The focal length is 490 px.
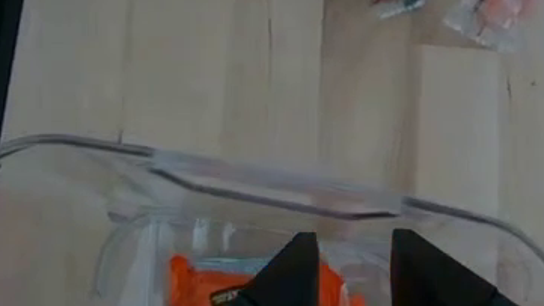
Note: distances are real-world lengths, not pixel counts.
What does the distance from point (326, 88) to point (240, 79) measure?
0.140 feet

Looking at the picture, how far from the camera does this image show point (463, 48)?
24.9 centimetres

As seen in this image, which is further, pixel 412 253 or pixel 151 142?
pixel 151 142

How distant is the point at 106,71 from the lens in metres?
0.244

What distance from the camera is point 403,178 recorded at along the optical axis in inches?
9.32

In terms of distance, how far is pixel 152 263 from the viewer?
22.8 centimetres

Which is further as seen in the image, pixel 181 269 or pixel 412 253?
pixel 181 269

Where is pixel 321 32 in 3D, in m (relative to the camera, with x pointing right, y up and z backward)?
(0.025, 0.061, -0.250)

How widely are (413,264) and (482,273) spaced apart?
0.170 meters

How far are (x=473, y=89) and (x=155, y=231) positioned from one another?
17.2cm

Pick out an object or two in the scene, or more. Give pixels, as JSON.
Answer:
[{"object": "clear bin", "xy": [264, 195]}]

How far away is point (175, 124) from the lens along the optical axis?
0.241m

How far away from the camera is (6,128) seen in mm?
238

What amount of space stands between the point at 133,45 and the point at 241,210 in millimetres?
98

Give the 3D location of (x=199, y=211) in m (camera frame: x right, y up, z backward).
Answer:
(-0.034, -0.028, -0.233)

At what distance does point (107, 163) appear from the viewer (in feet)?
0.777

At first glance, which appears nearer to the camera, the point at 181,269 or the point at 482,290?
the point at 482,290

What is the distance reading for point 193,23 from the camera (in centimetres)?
24.9
